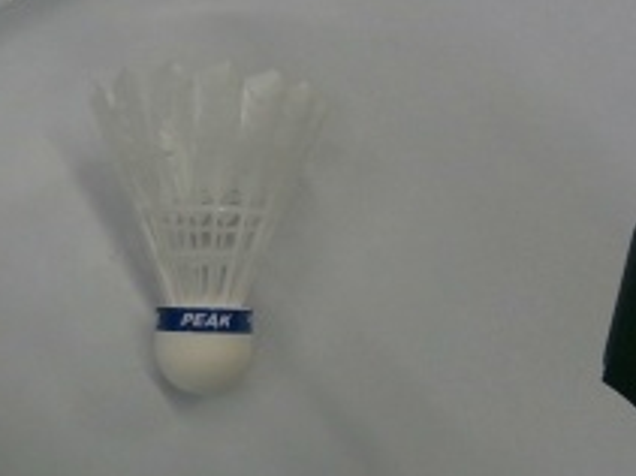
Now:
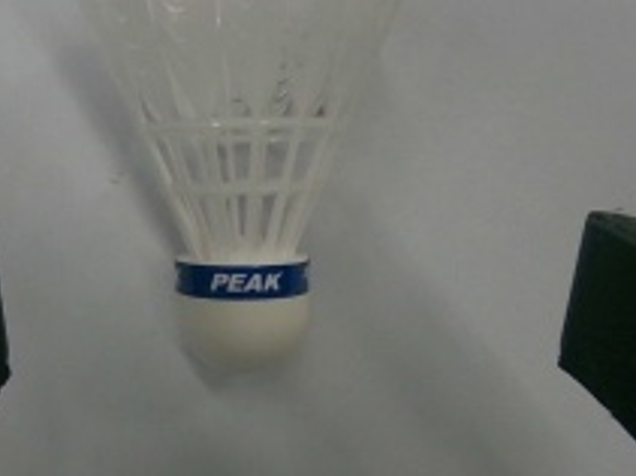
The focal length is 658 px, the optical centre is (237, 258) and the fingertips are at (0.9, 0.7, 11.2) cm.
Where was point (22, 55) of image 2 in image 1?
[49, 166]
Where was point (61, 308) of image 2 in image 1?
[64, 349]
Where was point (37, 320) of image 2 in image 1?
[45, 357]
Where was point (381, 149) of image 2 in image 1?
[309, 240]
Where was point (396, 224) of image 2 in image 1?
[319, 294]
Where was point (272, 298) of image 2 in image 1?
[225, 332]
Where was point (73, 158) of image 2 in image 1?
[82, 239]
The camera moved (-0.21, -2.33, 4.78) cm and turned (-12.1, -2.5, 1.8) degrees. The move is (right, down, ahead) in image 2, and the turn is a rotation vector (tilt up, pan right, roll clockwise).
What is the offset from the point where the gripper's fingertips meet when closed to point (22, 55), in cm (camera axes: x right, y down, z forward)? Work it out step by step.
In image 1: (49, 166)
Lens distortion: small
Without the rotation = (49, 166) rotated by (12.1, 2.5, -1.8) degrees = (66, 26)
Shift in x = 66 - 22 = 44 px
Pixels from centre = 66 - 237 = -171 px
Depth = (focal length × move right - pixels from centre × move ahead) / shift = (658 × (-0.21) - (-171) × 4.78) / 44 = (-138.18 - (-817.38)) / 44 = 679.2 / 44 = 15.4 cm
Right of the camera = (x - centre x) × depth / focal length = (22 - 237) × 15.4 / 658 = -5.0 cm
Down from the camera = (y - centre y) × depth / focal length = (55 - 258) × 15.4 / 658 = -4.8 cm
Offset = (right, down, depth) - fingertips = (-5.0, -4.8, 15.4) - (0.9, 0.7, 11.2) = (-5.9, -5.5, 4.2) cm
Between the fingers? no
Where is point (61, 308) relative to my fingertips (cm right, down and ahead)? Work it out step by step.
In image 1: (64, 349)
Lens distortion: small
Without the rotation = (64, 349) rotated by (12.1, 2.5, -1.8) degrees = (96, 214)
Shift in y = 214 - 308 = -94 px
Pixels from centre = 214 - 258 = -44 px
Depth = (focal length × move down - pixels from centre × move ahead) / shift = (658 × (-2.33) - (-44) × 4.78) / (-94) = (-1533.14 - (-210.32)) / (-94) = -1322.82 / (-94) = 14.1 cm
Right of the camera = (x - centre x) × depth / focal length = (61 - 237) × 14.1 / 658 = -3.8 cm
Down from the camera = (y - centre y) × depth / focal length = (308 - 258) × 14.1 / 658 = 1.1 cm
Offset = (right, down, depth) - fingertips = (-3.8, 1.1, 14.1) - (0.9, 0.7, 11.2) = (-4.7, 0.4, 2.9) cm
Between the fingers? no
